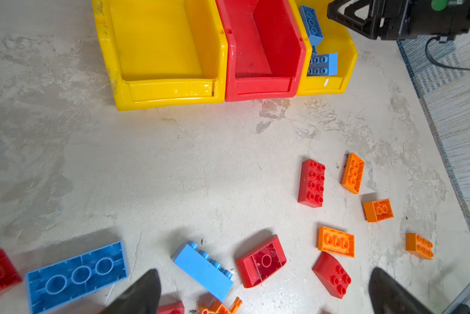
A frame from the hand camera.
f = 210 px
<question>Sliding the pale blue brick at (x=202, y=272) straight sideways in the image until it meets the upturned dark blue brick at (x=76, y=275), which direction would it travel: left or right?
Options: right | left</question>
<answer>left</answer>
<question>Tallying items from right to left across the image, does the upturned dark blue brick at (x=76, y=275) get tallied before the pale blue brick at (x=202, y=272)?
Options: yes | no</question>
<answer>no</answer>
